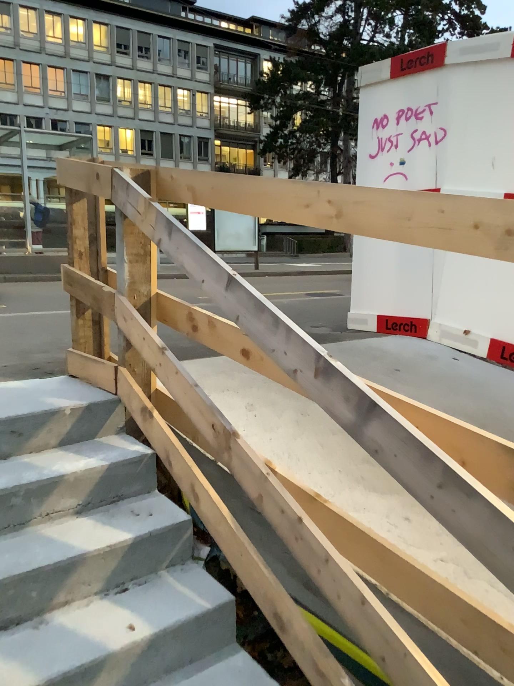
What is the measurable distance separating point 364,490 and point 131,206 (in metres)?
1.40

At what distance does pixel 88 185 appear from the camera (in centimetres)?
253

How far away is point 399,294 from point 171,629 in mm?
3346

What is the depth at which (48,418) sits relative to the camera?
2.28 m

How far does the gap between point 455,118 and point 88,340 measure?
2.91m

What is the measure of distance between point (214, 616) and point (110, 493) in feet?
2.01

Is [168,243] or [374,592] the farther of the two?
[168,243]

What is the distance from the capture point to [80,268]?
2746mm

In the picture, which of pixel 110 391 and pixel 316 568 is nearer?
pixel 316 568

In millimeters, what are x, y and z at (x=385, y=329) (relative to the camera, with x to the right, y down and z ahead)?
(1042, -47, 4570)

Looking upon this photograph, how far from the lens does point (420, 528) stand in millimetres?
1914

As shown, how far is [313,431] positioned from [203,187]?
1.20 metres

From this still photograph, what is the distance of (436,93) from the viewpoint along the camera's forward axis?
159 inches

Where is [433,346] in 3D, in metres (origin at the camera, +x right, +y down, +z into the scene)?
(1.31, 0.08, 4.20)

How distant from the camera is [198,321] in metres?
2.15

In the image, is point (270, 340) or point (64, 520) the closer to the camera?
point (270, 340)

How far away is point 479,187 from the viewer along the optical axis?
151 inches

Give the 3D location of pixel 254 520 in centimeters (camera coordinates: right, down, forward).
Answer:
(-1, 70, 217)

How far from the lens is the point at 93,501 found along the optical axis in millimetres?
2123

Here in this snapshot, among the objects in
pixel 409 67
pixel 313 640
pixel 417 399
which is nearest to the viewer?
pixel 313 640

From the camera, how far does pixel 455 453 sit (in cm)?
136

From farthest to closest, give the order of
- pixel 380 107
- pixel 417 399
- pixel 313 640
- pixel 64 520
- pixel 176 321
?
1. pixel 380 107
2. pixel 417 399
3. pixel 176 321
4. pixel 64 520
5. pixel 313 640

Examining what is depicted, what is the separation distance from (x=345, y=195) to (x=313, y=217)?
0.14 meters
